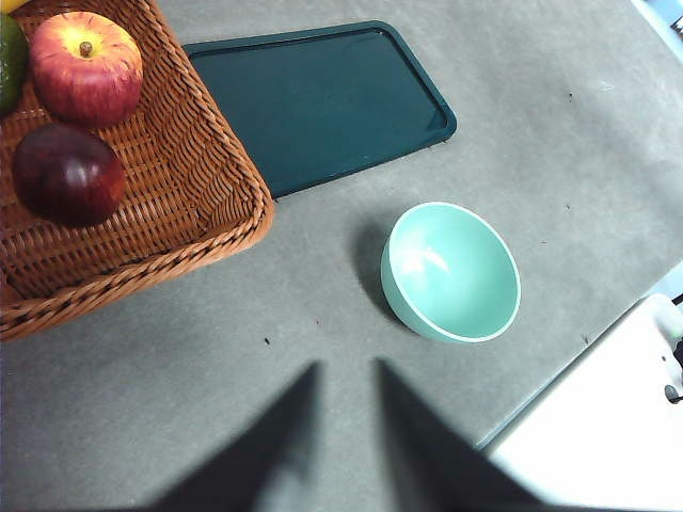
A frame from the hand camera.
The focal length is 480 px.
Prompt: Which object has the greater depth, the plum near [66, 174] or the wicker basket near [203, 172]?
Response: wicker basket

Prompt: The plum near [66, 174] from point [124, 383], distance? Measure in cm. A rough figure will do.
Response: 13

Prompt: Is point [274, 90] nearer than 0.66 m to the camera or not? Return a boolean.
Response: true

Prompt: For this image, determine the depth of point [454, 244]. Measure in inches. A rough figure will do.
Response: 17

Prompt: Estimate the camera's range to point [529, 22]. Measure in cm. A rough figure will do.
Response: 70

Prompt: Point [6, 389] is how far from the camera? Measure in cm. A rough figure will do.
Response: 28

